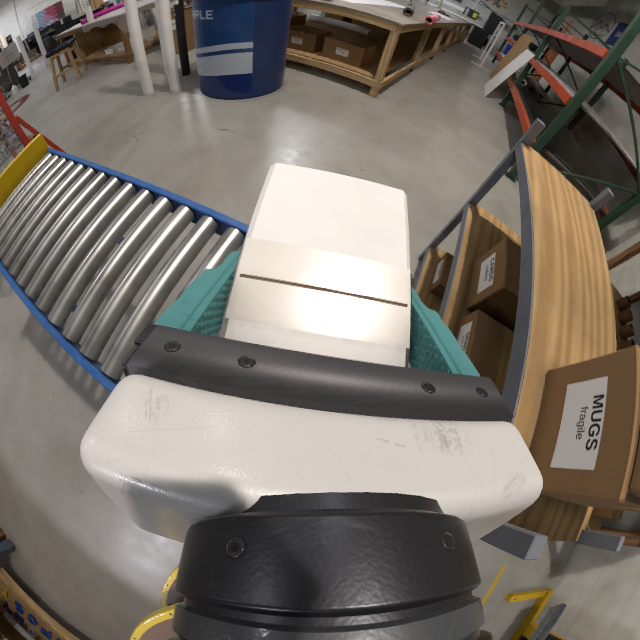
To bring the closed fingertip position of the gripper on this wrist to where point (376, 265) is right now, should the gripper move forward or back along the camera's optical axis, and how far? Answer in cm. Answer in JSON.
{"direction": "back", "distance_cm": 2.9}

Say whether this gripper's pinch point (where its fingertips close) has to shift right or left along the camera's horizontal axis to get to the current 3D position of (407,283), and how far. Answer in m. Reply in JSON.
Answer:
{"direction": "right", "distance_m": 0.050}

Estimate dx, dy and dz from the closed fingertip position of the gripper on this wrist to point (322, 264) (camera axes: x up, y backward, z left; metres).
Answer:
(0.005, 0.035, -0.001)

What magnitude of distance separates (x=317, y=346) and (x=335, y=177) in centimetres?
11.7

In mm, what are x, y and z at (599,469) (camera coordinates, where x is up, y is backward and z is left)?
(-196, -194, -366)

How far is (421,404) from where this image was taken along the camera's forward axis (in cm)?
6.7

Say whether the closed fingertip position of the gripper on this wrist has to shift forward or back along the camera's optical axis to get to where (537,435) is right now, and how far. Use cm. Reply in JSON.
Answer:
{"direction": "forward", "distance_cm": 15.9}

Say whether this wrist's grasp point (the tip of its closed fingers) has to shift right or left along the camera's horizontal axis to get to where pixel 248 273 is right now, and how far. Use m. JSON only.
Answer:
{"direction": "left", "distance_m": 0.038}

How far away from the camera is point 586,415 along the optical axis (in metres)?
0.26

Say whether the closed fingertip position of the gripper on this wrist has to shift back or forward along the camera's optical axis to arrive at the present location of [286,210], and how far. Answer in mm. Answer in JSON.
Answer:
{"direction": "back", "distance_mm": 26}

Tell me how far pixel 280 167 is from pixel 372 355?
136 millimetres

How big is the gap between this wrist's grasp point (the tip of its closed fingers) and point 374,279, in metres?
0.04

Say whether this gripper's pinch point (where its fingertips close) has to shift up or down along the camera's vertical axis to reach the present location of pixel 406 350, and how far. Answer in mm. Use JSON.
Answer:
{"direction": "down", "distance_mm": 41}

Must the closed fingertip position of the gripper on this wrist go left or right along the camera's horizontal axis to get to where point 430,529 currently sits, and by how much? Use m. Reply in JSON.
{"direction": "right", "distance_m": 0.016}

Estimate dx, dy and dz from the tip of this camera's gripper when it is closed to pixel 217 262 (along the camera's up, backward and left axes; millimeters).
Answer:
(95, -362, 214)

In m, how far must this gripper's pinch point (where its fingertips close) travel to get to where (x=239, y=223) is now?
0.48

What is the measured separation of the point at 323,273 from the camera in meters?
0.15

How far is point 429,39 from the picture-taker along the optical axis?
11.093ft

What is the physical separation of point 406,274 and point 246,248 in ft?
0.30

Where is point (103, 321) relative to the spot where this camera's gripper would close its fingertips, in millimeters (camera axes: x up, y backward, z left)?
(-28, -280, 455)
